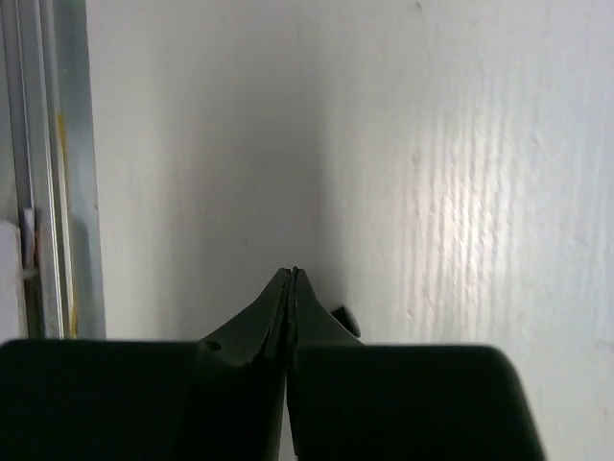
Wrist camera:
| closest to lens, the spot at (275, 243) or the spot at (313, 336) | the spot at (313, 336) |
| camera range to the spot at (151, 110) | 15.2 cm |
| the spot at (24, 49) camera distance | 15.8 cm |
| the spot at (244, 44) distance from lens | 14.4 cm |
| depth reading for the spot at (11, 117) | 16.2 cm |
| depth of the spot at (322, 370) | 3.2 cm |
